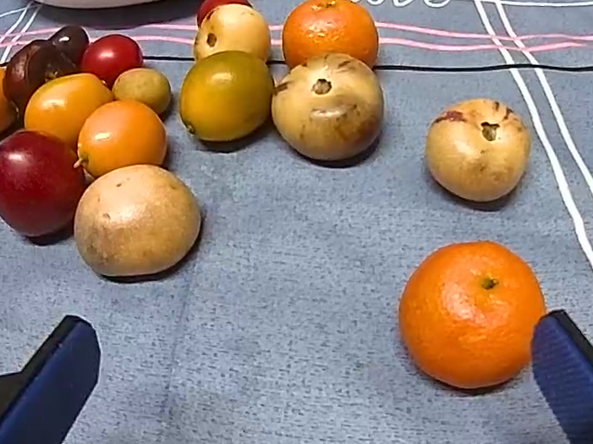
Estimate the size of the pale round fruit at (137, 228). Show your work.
True span: about 3.8 cm
Endpoints: (137, 165), (137, 276)
Apparent span = 276 - 165 = 111 px
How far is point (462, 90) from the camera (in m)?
0.239
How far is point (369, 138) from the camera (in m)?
0.202
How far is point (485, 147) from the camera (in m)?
0.180
